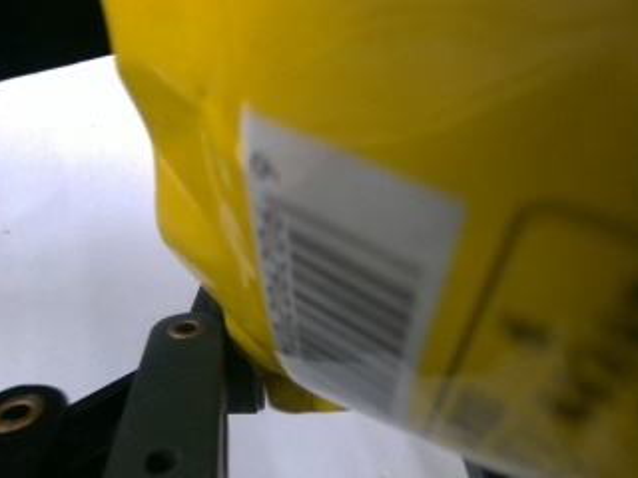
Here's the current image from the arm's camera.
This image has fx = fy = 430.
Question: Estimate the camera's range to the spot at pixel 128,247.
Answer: 22.4 cm

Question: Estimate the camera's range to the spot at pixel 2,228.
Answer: 23.2 cm

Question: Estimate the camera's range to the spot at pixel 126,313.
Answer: 19.9 cm

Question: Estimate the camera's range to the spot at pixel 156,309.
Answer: 20.0 cm

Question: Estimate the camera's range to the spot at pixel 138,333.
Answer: 19.3 cm

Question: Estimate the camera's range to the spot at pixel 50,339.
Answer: 19.0 cm

